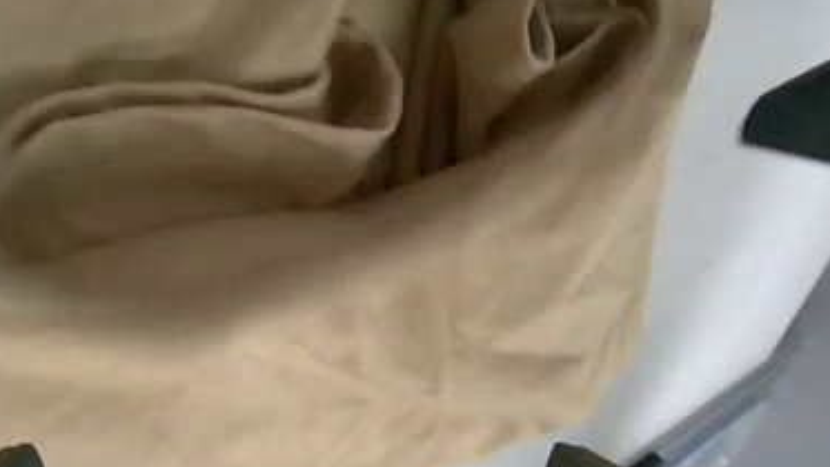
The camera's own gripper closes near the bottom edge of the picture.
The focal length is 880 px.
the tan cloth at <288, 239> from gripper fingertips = 59 mm
